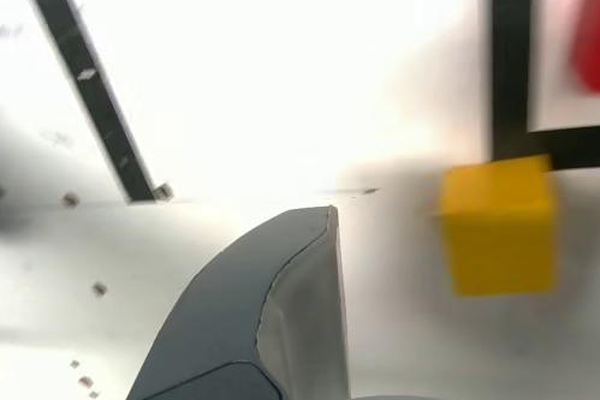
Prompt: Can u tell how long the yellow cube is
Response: My estimate is 5.5 cm.

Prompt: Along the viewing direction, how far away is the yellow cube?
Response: It's 16.9 cm away.

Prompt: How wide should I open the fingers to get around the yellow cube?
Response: 3.9 cm

